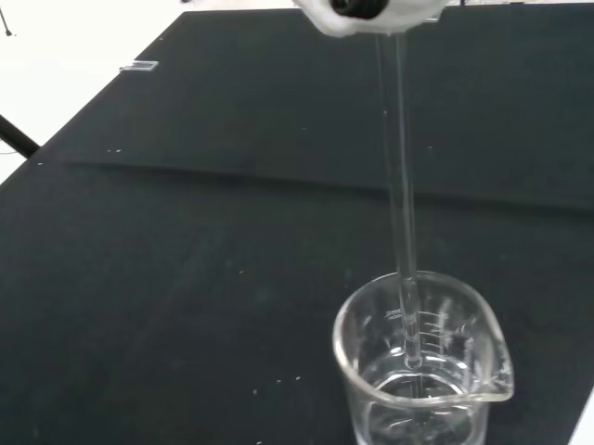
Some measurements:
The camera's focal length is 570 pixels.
depth from camera for the spot at 522,56
Use centimeters. Number only.
=> 56.8
depth from camera for the spot at 554,160
Use centimeters. Number only.
=> 44.8
depth from camera for the spot at 22,54
Use centimeters. Number only.
=> 264.6
depth from camera for the spot at 535,413
Use centimeters. Number only.
=> 30.6
depth from camera for the spot at 412,124
Use centimeters. Number only.
=> 51.4
depth from camera for the spot at 176,262
Use centimeters. Number only.
=> 43.3
